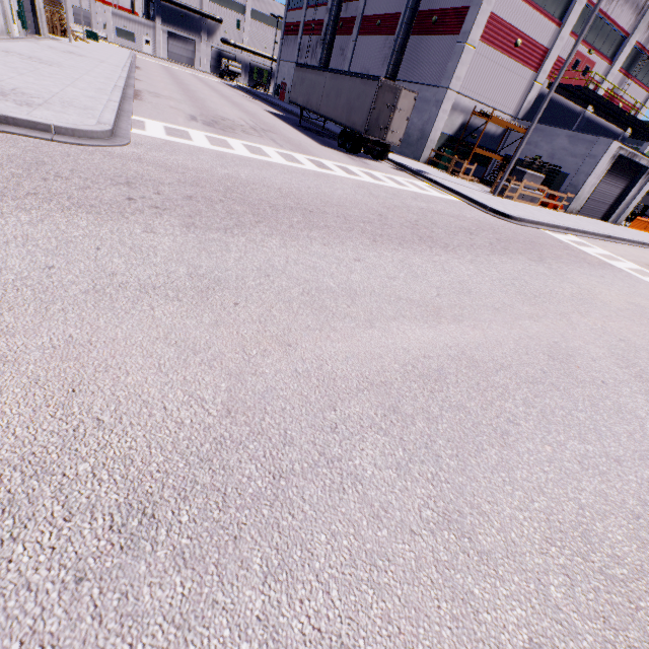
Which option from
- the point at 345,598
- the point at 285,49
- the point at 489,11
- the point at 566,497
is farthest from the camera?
the point at 285,49

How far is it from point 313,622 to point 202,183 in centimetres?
814

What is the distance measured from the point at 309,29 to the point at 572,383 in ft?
175

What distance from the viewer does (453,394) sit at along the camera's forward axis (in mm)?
3756

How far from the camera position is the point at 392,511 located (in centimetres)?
244

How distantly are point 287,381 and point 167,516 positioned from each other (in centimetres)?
148

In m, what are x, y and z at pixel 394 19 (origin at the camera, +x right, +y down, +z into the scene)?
(6.01, -25.99, 27.67)

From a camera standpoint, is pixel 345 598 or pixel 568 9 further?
pixel 568 9

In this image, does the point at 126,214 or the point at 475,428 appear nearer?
the point at 475,428

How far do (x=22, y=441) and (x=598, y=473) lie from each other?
504 cm

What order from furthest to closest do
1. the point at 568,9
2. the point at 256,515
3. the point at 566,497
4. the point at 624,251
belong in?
1. the point at 568,9
2. the point at 624,251
3. the point at 566,497
4. the point at 256,515

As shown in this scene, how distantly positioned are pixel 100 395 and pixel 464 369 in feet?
13.0

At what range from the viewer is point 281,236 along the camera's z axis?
6.24 meters

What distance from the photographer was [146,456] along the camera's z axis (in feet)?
7.49

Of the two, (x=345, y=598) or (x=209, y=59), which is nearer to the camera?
(x=345, y=598)

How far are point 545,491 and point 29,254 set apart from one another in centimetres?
598

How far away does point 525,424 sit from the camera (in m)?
3.68

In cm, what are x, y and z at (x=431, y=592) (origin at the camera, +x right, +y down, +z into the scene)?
(68, 172, 208)

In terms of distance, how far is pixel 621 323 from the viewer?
749 cm

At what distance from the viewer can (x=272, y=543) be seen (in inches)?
81.2

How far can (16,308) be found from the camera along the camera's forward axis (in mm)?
3049

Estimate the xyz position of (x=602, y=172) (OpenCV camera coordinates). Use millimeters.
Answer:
(19864, -10818, 23156)

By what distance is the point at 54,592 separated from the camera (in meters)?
1.63
